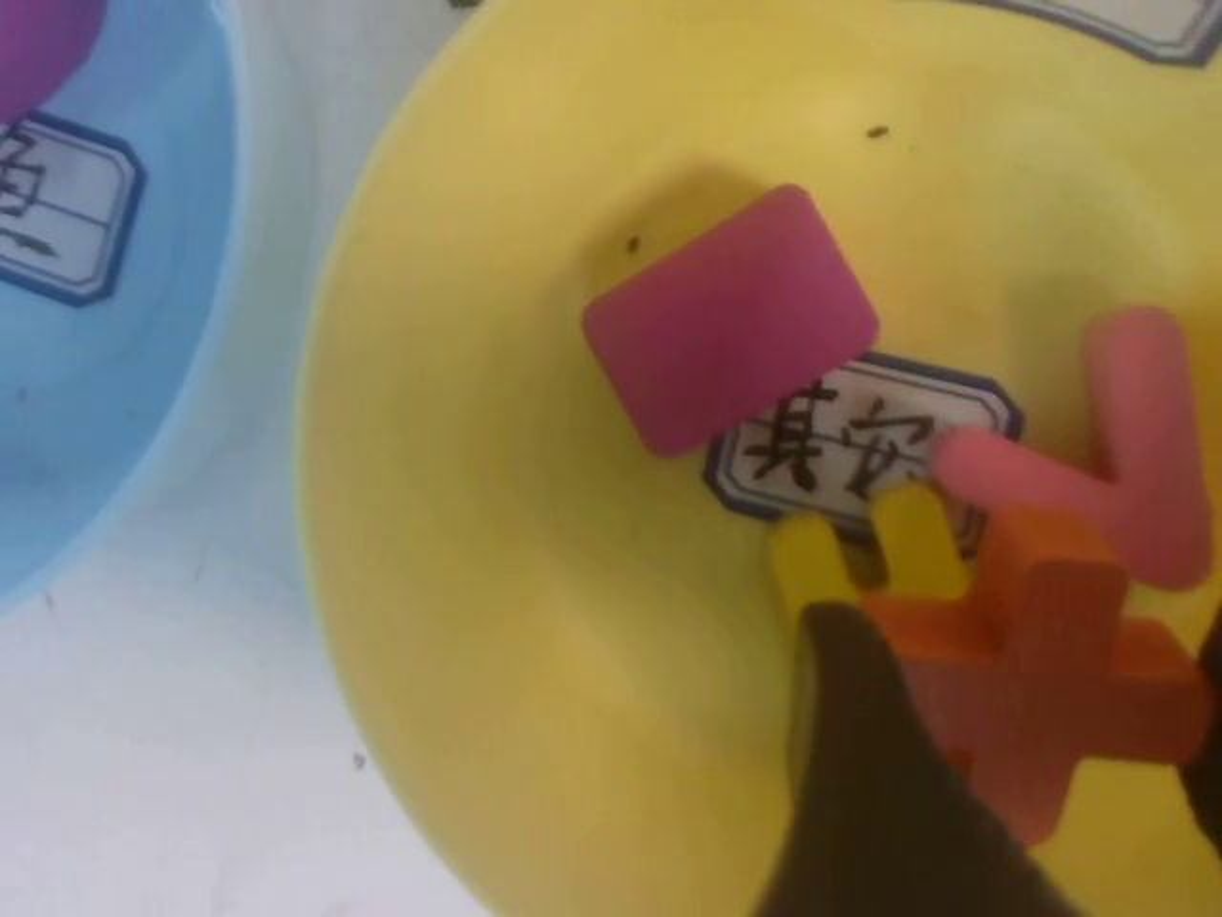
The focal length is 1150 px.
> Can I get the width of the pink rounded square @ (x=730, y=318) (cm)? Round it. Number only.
2
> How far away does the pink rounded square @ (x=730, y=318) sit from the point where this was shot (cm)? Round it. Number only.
15
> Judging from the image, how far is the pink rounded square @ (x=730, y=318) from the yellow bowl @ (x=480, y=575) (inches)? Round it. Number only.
2
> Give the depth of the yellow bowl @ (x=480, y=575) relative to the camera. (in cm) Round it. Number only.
15
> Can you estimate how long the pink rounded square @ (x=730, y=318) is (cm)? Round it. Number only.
3
